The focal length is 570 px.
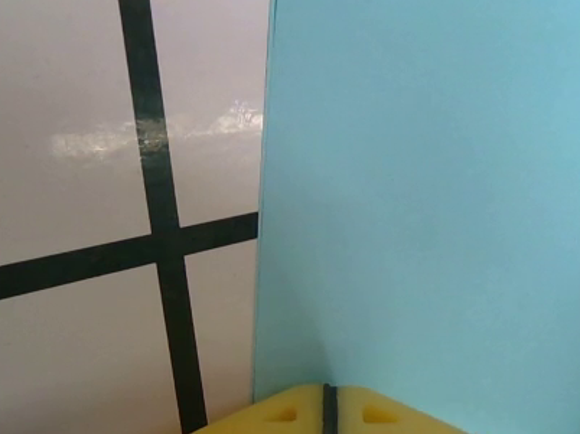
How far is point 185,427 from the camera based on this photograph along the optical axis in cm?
8.4

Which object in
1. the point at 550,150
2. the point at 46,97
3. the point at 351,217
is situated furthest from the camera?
the point at 550,150

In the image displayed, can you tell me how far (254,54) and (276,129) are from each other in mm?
11

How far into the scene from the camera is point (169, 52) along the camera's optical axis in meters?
0.075

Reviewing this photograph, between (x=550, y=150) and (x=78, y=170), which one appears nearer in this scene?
(x=78, y=170)

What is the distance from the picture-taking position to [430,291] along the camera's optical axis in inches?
4.16

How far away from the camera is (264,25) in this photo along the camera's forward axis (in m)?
0.081

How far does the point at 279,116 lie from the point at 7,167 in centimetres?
3.7

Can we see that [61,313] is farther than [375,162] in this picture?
No

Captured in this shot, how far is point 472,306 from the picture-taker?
11.2 centimetres

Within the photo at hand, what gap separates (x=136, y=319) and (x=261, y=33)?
0.043m

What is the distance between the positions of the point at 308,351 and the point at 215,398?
0.65 inches

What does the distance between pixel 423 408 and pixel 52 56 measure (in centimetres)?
8.8

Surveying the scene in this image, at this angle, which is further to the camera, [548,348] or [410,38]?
[548,348]

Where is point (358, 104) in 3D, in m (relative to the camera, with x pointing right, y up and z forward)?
(0.011, 0.018, 0.091)

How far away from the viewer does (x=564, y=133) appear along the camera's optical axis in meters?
0.121

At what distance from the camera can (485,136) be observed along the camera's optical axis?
10.8 centimetres

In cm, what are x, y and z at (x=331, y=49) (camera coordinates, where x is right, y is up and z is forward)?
(0.6, 2.6, 8.7)

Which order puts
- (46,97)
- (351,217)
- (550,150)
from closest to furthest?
1. (46,97)
2. (351,217)
3. (550,150)

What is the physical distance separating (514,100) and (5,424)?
0.101 meters

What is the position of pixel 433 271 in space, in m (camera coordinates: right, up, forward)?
(0.027, -0.010, 0.105)

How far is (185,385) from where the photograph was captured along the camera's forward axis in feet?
0.273

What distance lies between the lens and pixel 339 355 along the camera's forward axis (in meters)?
0.097
